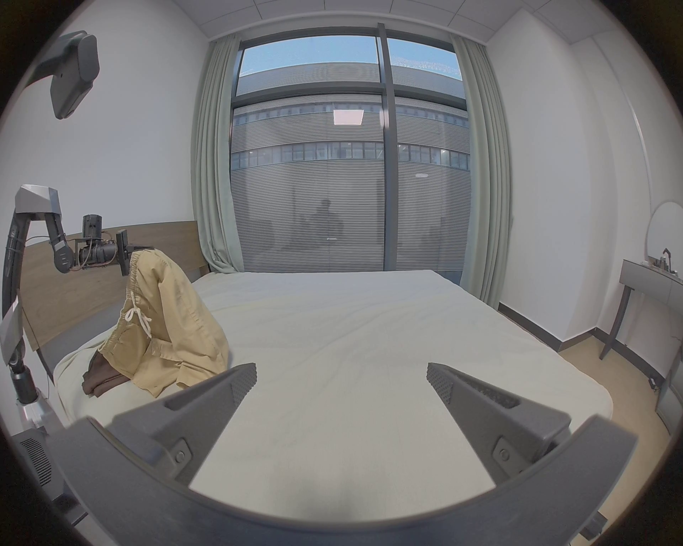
1. Please tell me the depth of the point at (416, 151) as seen from the camera.
A) 2.46m B) 1.29m
B) 1.29m
2. What is the depth value of the point at (232, 156)?
A) 2.58m B) 1.33m C) 0.69m
B) 1.33m
3. Next: the point at (331, 325) or the point at (186, 163), which is closer to the camera?
A) the point at (186, 163) B) the point at (331, 325)
B) the point at (331, 325)
4. The point at (267, 114) is how far from the camera?
A) 1.25m B) 0.48m C) 0.77m D) 0.30m
A) 1.25m
